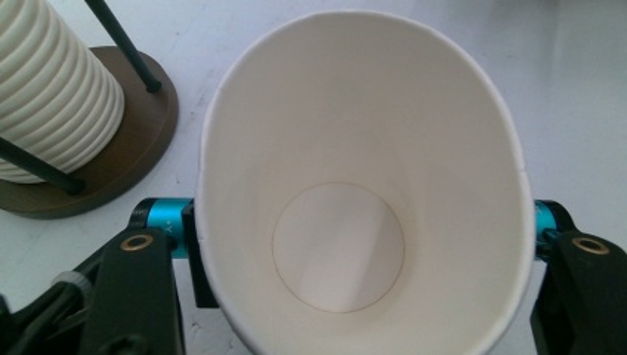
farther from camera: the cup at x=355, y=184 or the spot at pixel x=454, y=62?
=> The cup at x=355, y=184.
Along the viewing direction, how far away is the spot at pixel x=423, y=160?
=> About 9.7 cm.
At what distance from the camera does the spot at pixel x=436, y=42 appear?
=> About 7.8 cm.
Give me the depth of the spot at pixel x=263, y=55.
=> About 8.0 cm.
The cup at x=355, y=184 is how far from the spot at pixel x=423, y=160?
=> About 4.5 cm.
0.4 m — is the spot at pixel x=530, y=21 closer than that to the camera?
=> Yes.
